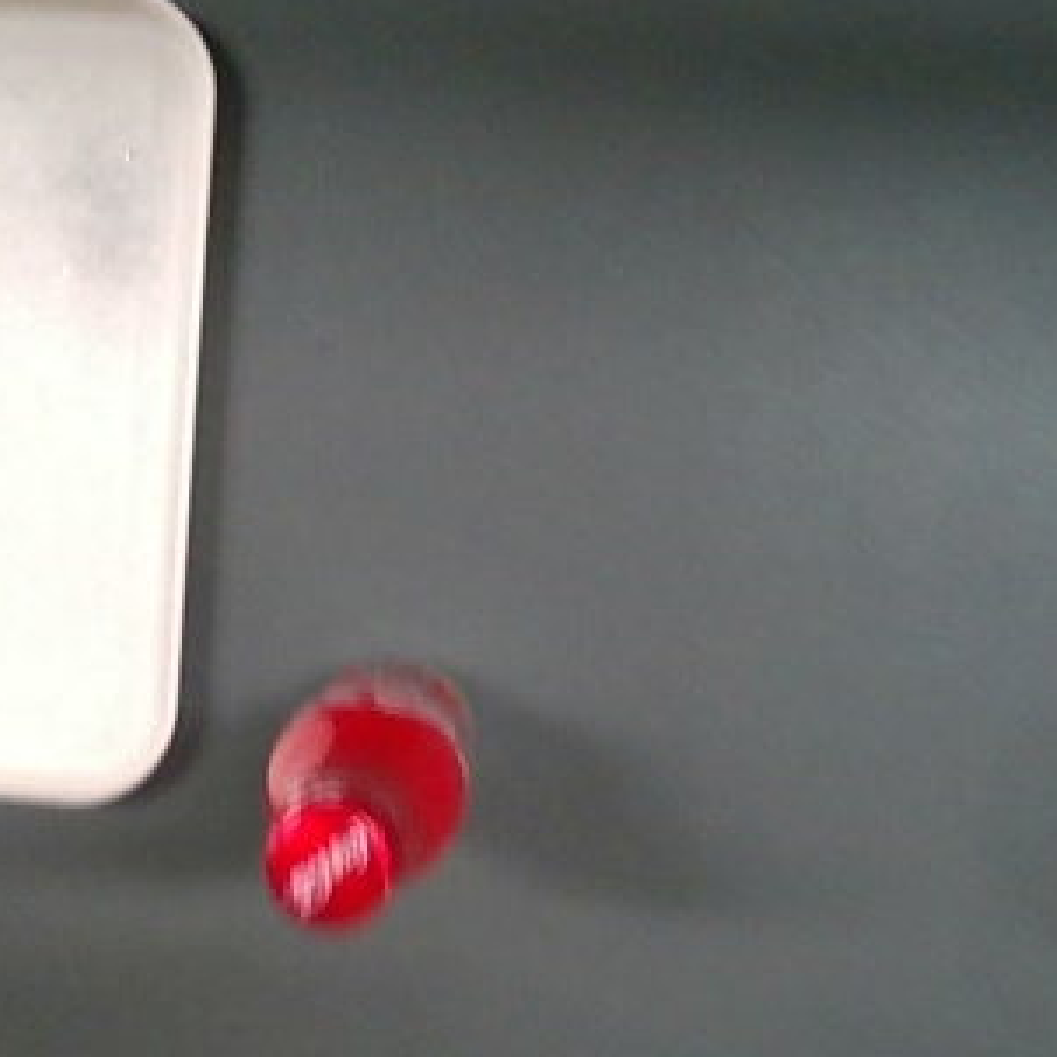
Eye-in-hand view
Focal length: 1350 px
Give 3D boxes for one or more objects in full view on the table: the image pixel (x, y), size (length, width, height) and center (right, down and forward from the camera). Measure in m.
- red bottle: [369, 782], [0.045, 0.044, 0.184], [-0.040, 0.059, 0.362] m

